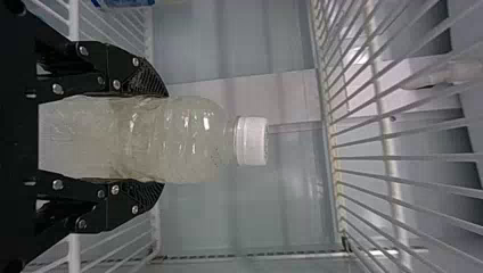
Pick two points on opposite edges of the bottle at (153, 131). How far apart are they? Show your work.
Actual size ~ 5.0 cm
Edges: (153, 98), (153, 180)
Size in pixels = 180 - 98 = 82 px
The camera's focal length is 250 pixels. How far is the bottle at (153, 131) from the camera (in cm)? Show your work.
Distance from the camera = focal length * actual size / size in pixels = 250 * 5.0 / 82 = 15.2 cm
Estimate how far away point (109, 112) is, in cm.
14.3
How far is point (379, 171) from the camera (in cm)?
37.3
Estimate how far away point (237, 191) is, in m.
0.390
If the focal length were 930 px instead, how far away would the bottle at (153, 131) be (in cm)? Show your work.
Distance from the camera = focal length * actual size / size in pixels = 930 * 5.0 / 82 = 56.7 cm
